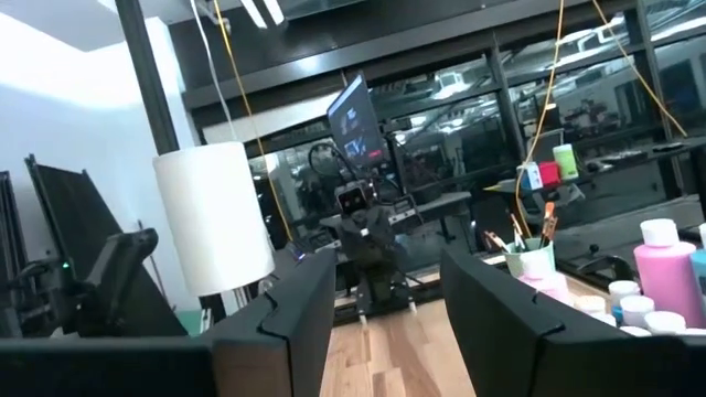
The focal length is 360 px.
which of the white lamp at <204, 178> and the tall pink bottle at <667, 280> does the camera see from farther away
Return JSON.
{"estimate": "white lamp"}

